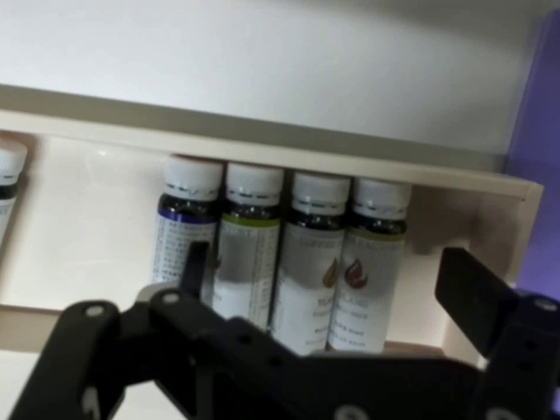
the surface at 531,287/the surface at 247,231 farther from lens ... the surface at 531,287
depth at the surface at 515,264 ... 17.7 centimetres
distance the surface at 191,330 to the purple-banded bottle @ 186,227 ... 6.8 centimetres
nearer item, the surface at 191,330 vs the purple-banded bottle @ 186,227 ... the surface at 191,330
viewer distance to the surface at 444,205 ... 19.4 centimetres
point-to-point distance the surface at 515,264–the surface at 444,205 ... 3.6 centimetres
